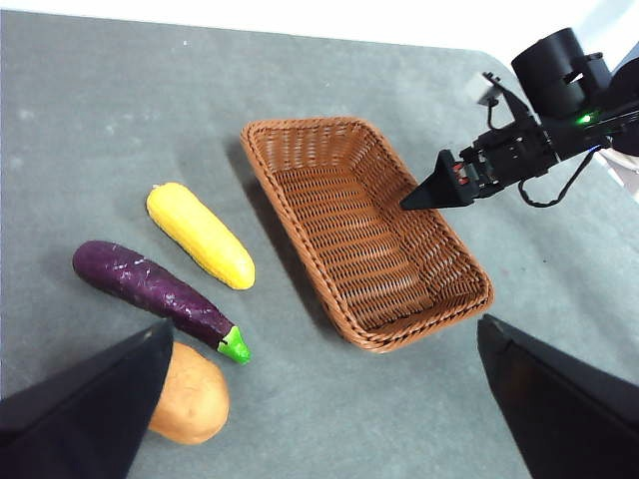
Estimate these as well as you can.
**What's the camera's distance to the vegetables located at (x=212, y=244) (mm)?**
Approx. 426 millimeters

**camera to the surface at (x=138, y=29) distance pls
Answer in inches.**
Approx. 25.5 inches

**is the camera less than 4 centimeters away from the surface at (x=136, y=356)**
No

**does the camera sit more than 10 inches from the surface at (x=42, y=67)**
Yes

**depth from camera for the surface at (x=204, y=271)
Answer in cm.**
Approx. 44.7 centimeters

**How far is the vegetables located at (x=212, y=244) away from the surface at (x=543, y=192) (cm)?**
Approx. 59.7 centimeters

